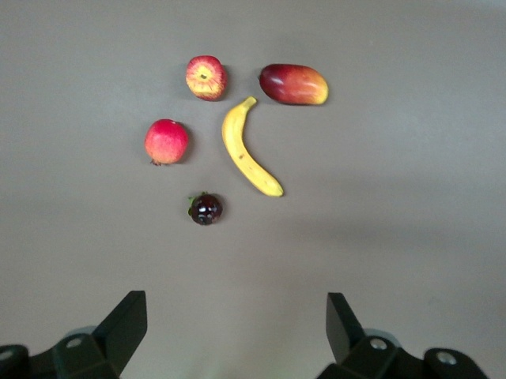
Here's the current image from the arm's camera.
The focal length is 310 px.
Starting from the middle of the photo, should the arm slide right or left to avoid the pinkish-red round fruit seen at (166, 141)?
=> Right.
A vertical line starts at the photo's centre and slides sideways. To cross the pinkish-red round fruit seen at (166, 141) before reaching a side edge, which way should it slide, left or right?
=> Left.
